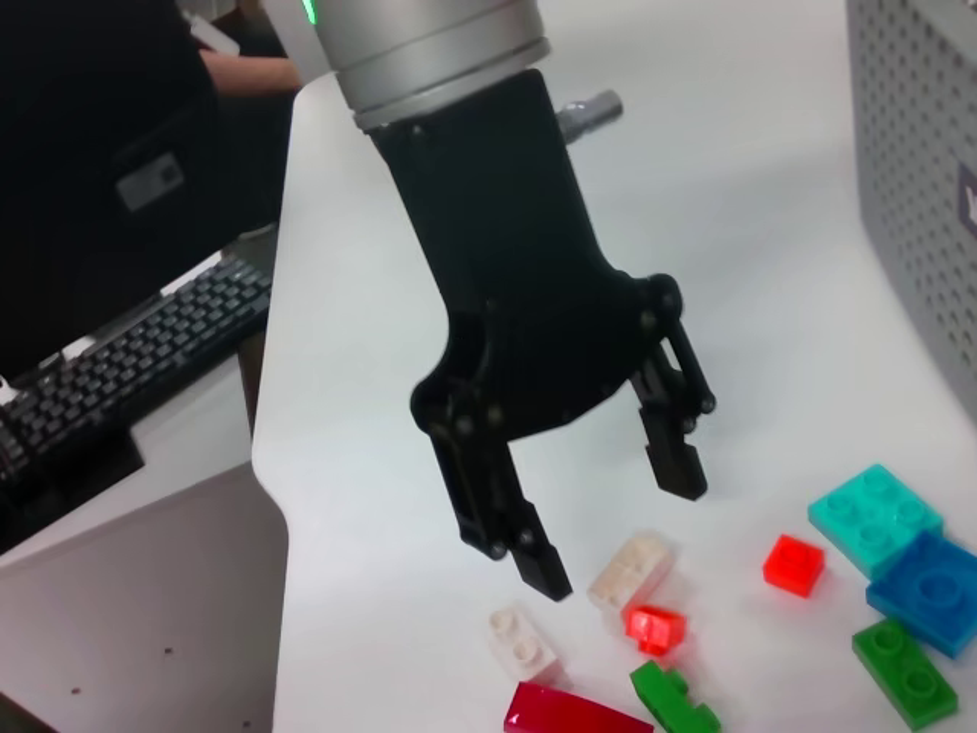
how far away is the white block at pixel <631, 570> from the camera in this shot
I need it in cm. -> 34.0 centimeters.
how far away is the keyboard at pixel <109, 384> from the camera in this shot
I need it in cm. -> 86.2 centimeters.
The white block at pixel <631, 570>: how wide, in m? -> 0.017 meters.
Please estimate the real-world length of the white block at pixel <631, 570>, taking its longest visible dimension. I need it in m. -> 0.033 meters.
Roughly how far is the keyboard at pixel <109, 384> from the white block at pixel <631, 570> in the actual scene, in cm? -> 66.6 centimeters.
